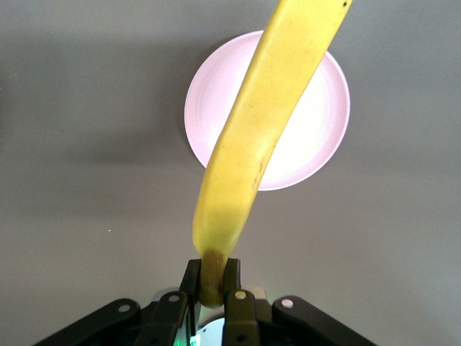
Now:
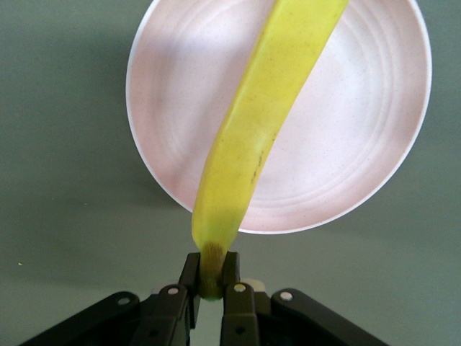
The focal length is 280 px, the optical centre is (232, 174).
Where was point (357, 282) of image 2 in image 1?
[331, 216]
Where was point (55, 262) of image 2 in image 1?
[133, 224]
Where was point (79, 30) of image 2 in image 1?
[152, 80]
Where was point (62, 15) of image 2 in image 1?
[142, 73]
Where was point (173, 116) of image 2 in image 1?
[209, 123]
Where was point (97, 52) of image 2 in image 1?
[162, 91]
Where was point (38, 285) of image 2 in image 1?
[121, 241]
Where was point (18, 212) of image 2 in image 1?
[110, 192]
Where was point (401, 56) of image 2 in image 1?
[334, 80]
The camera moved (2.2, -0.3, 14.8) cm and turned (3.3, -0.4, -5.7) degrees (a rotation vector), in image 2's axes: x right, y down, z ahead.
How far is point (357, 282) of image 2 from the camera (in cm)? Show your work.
In image 1: (331, 216)
Lens distortion: small
Without the rotation = (331, 216) rotated by (-3.3, 0.4, 5.7) degrees = (329, 243)
Shift in y = 243 - 282 = -39 px
Pixels from centre = 243 - 174 = 69 px
Depth = (focal length · move down - pixels from centre · move ahead) / shift = (280 · (-0.3) - 69 · 14.8) / (-39) = (-84 - 1021.2) / (-39) = -1105.2 / (-39) = 28.3 cm
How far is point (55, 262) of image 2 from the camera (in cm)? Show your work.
In image 1: (133, 224)
Lens distortion: small
Without the rotation = (133, 224) rotated by (-3.3, 0.4, 5.7) degrees = (129, 231)
Shift in x = 129 - 55 = 74 px
Pixels from centre = 129 - 232 = -103 px
Depth = (focal length · move right - pixels from centre · move ahead) / shift = (280 · 2.2 - (-103) · 14.8) / 74 = (616 - (-1524.4)) / 74 = 2140.4 / 74 = 28.9 cm
